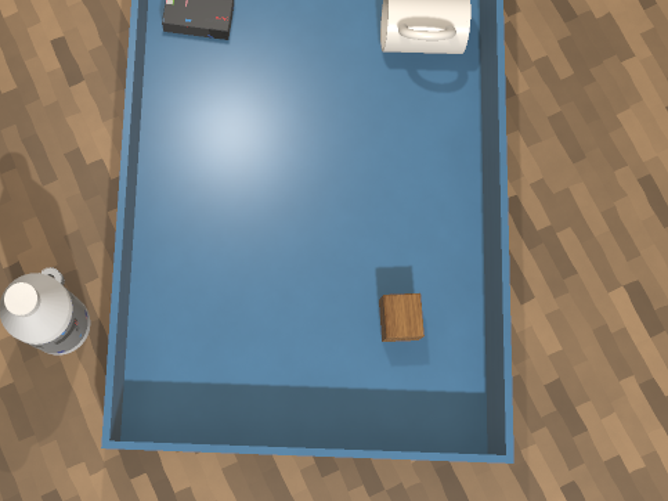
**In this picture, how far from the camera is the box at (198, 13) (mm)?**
1022 mm.

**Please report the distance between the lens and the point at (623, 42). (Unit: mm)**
1085 mm.

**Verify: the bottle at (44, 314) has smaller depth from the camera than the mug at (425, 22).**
Yes.

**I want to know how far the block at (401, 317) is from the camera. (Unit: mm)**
951 mm.

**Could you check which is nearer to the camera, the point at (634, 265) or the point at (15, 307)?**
The point at (15, 307).

